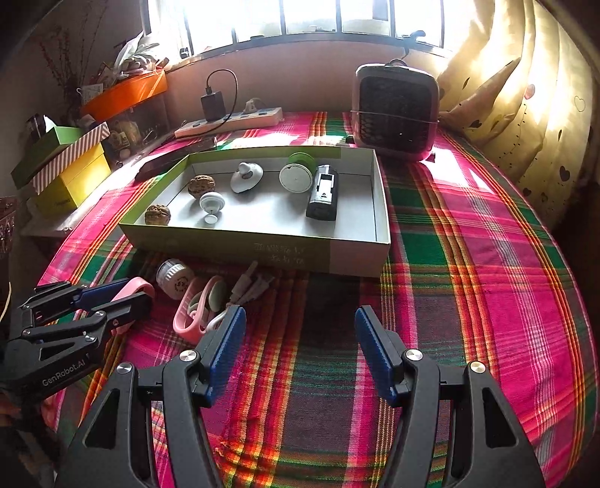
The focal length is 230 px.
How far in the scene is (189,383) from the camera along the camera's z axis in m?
0.061

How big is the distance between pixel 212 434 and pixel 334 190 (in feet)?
0.685

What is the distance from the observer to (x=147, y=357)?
12.6 centimetres

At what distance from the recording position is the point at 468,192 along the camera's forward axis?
0.750ft

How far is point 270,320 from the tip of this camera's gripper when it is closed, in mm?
26

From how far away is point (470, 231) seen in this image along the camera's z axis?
0.183 metres

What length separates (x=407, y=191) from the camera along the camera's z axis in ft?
0.759

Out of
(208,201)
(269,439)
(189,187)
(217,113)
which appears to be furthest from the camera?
(217,113)

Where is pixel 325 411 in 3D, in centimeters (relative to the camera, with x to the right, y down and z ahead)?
(1.5, 8.7, 10.3)

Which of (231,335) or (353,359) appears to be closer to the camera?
(231,335)

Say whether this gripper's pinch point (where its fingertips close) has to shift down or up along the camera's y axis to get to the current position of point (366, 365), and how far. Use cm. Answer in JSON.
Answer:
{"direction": "down", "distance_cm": 3.0}

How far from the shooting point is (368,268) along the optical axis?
0.151m

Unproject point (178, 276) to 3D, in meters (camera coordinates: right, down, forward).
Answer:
(-0.085, 0.017, 0.147)

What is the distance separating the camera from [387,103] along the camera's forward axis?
22.8cm

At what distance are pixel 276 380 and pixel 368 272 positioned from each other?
0.092m

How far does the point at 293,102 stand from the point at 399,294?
1.841 ft

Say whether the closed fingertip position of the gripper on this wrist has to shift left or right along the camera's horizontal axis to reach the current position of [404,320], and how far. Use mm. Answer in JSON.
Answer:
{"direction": "right", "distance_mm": 68}

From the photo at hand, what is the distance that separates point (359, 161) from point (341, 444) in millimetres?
255

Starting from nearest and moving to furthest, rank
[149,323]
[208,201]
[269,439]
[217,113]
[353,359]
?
[269,439] < [353,359] < [149,323] < [208,201] < [217,113]

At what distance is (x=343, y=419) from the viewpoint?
9.9 cm

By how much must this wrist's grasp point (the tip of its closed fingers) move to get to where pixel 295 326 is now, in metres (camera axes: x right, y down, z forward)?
(-0.003, 0.011, 0.011)

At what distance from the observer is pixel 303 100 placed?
0.504m

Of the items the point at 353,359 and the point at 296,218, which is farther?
the point at 296,218

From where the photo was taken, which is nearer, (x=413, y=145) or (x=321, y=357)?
(x=321, y=357)

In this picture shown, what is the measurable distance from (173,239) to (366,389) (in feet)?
0.578

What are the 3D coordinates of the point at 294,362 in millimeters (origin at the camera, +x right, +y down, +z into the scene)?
(-2, 65, 125)

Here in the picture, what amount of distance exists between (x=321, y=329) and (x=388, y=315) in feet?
0.148
